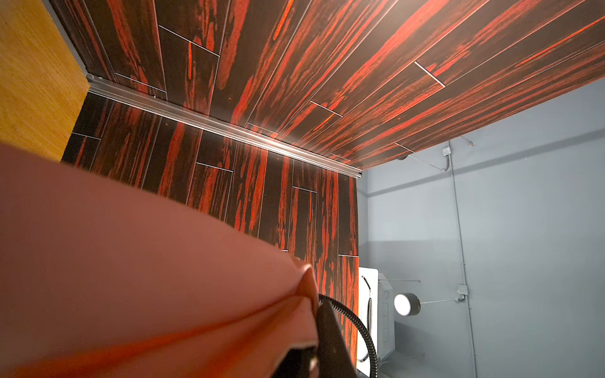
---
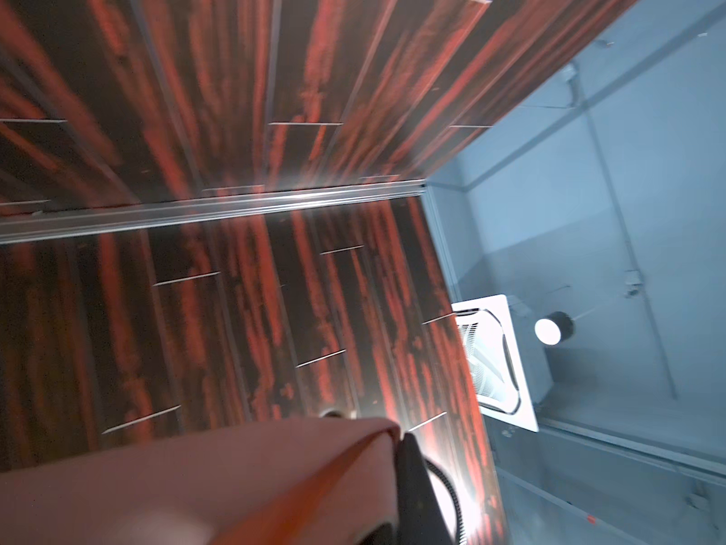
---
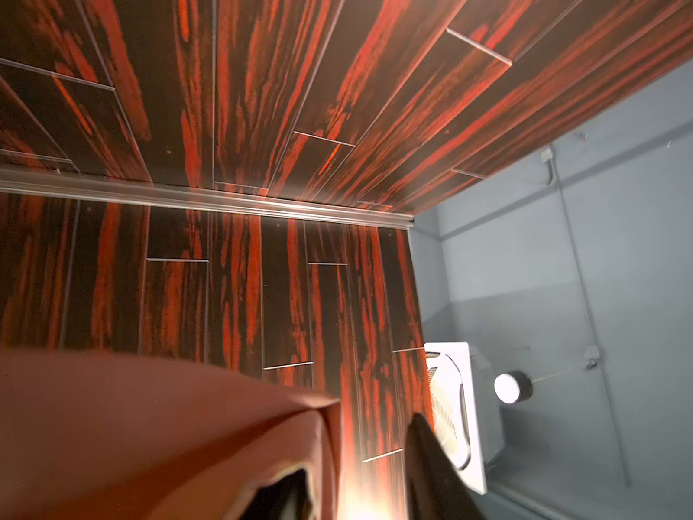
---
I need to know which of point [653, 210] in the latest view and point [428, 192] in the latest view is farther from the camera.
point [653, 210] in the latest view
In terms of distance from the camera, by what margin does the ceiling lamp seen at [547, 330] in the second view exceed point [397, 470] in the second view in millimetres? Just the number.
1714
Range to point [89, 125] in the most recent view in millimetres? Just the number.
449
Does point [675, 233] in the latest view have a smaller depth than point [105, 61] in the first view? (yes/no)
No
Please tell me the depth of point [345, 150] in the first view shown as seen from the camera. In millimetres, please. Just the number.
812
